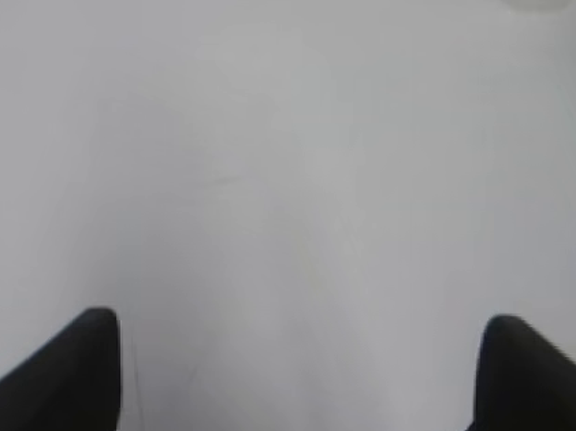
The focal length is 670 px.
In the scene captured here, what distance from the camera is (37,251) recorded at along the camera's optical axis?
382mm

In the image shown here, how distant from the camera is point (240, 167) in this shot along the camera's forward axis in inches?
15.65

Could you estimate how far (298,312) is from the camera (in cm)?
35.5

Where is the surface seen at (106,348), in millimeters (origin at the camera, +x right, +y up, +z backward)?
(-30, -21, -112)

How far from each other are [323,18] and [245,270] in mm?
188

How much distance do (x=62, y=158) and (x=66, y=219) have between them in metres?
0.043

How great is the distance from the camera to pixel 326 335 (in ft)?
1.143

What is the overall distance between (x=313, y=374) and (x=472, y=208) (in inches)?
4.97

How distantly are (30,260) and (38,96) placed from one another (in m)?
0.115

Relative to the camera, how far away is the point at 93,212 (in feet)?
1.282

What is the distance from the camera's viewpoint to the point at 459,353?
0.341m

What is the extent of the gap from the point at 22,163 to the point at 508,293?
29.0 cm

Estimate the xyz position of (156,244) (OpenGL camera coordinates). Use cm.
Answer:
(-7.4, -1.6, -37.9)

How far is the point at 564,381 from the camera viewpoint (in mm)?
95

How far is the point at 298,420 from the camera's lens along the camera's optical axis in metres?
0.332

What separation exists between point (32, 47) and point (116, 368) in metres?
0.387

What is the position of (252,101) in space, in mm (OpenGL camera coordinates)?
(-22, 72, -419)

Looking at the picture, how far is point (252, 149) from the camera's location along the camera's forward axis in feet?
1.320
